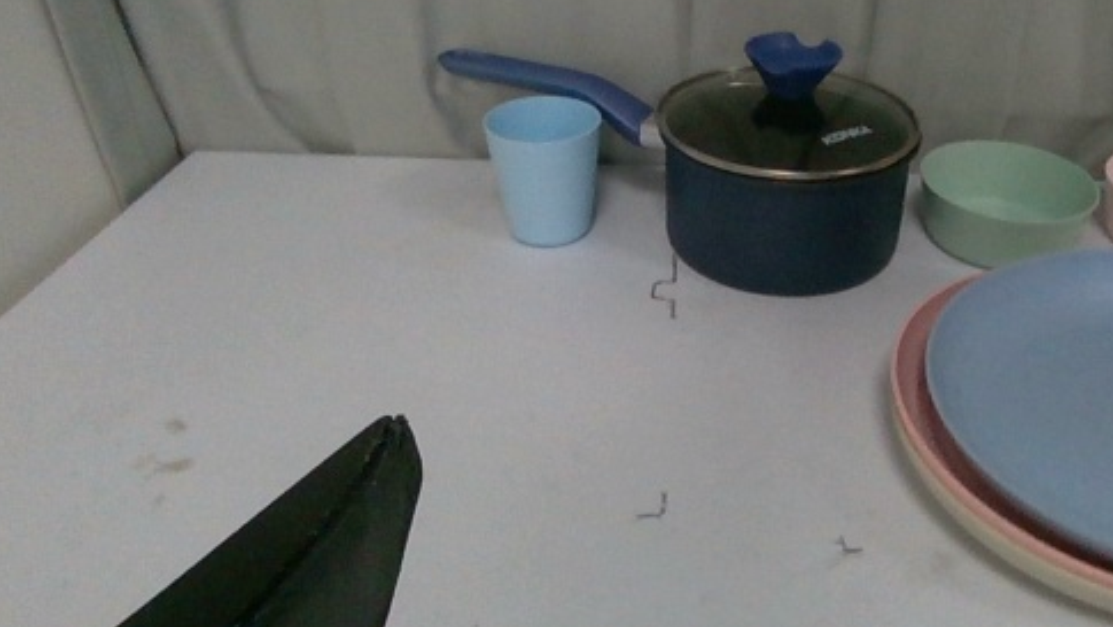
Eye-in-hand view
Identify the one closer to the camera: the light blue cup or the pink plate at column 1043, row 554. the pink plate
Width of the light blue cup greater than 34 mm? yes
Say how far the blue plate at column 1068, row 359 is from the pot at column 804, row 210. 167 mm
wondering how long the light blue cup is 105 mm
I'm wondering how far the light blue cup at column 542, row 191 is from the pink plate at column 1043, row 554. 366 mm
